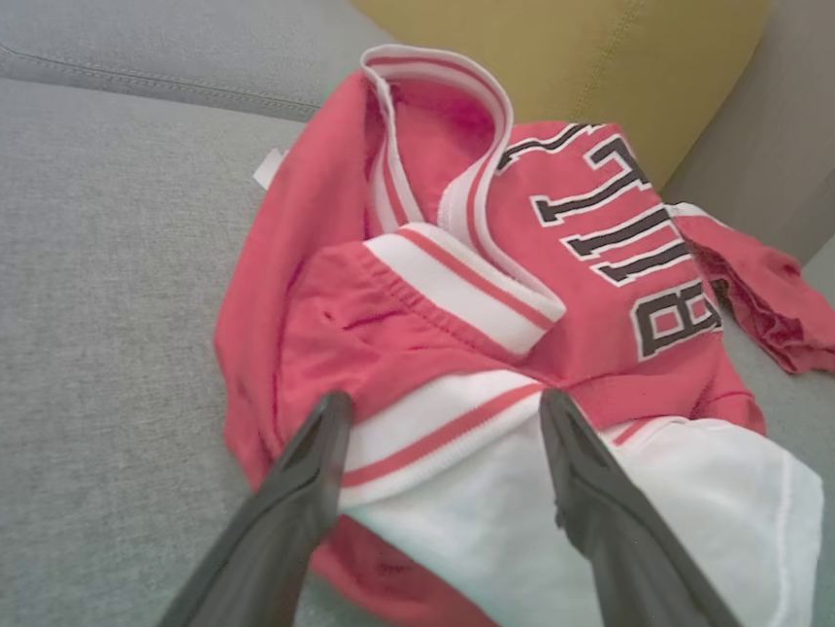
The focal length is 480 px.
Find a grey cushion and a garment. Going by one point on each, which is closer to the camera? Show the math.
Grey cushion: pixel (256, 56), depth: about 46.0 cm
Garment: pixel (468, 273), depth: about 12.8 cm
Compare the depths: 12.8 < 46.0
Closer to the camera: garment
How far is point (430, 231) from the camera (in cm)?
12.9
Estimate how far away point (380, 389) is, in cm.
11.0
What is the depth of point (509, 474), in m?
0.106
